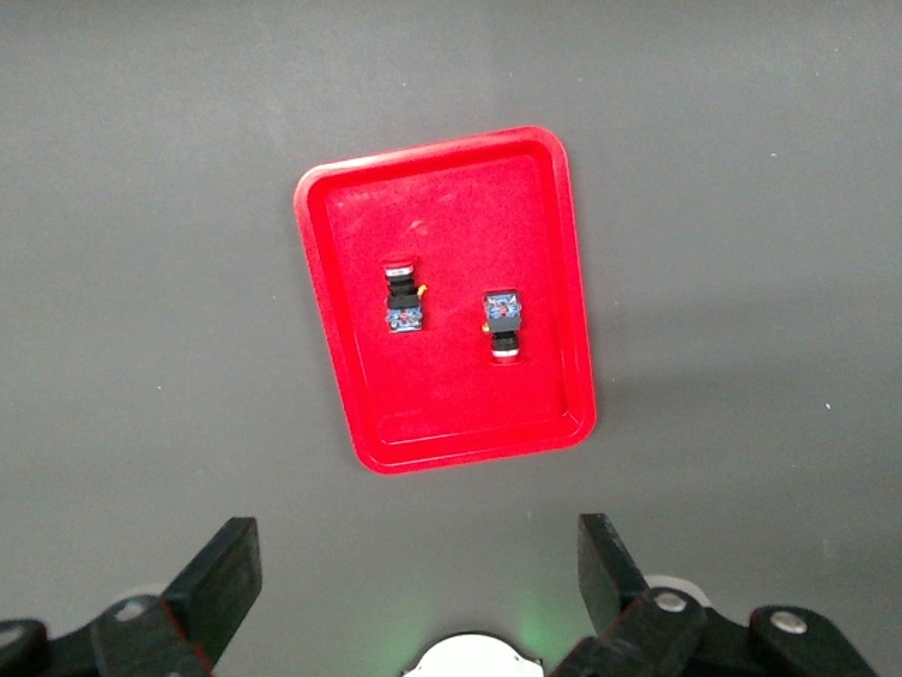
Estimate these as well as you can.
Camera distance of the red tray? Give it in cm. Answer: The depth is 54.8 centimetres.
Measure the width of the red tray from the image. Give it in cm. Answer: I'd put it at 26.6 centimetres.
